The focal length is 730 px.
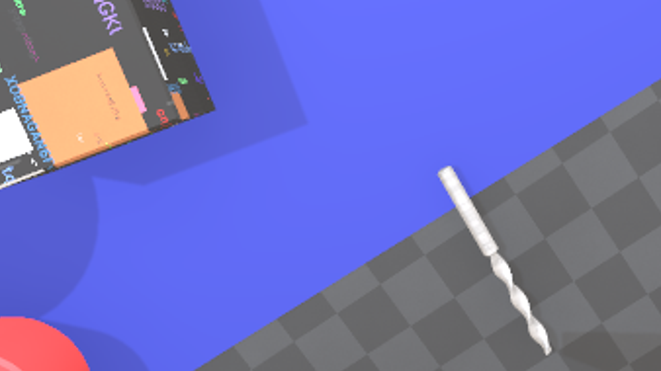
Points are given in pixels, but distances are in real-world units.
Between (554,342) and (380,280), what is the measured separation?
2.23 inches

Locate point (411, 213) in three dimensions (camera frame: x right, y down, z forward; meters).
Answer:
(0.024, 0.008, 0.212)

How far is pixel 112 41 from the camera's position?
17.5 cm

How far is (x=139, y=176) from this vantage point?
218mm

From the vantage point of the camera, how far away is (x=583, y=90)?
0.202 m

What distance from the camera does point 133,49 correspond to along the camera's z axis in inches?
6.89

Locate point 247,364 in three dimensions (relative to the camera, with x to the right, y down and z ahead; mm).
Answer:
(-25, 55, 226)

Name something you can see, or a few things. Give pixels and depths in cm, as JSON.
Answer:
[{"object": "box", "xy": [30, 4], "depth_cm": 17.5}]

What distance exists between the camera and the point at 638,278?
0.211m

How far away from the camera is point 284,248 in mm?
218

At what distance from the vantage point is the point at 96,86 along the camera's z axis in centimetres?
17.7

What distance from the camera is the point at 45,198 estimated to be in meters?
0.221

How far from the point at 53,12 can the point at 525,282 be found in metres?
0.145
